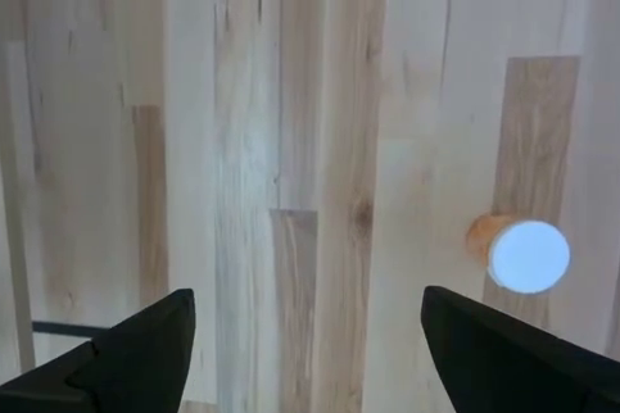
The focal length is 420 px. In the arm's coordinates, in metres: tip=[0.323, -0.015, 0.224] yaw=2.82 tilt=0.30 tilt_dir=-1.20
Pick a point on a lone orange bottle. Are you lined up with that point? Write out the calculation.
Lone orange bottle: at (523, 254)
Where the gripper would land: (339, 225)
Offset right in the picture ~ 0.111 m
Offset up in the picture ~ -0.010 m
Picture right, in the arm's axes = (cos(yaw), sin(yaw)) = (cos(2.82), sin(2.82)) = (-0.949, 0.316)
Picture up, in the arm's axes = (-sin(yaw), cos(yaw)) = (-0.316, -0.949)
Move = offset right * picture right + offset up * picture up = 0.111 * (-0.949, 0.316) + (-0.010) * (-0.316, -0.949) = (-0.102, 0.045) m
Goal = tip + move = (0.323, -0.015) + (-0.102, 0.045) = (0.221, 0.030) m
Length of the move = sqrt((-0.102)**2 + 0.045**2) = 0.111 m
Lined up (within 0.02 m)? 0.111 >= 0.02, so no
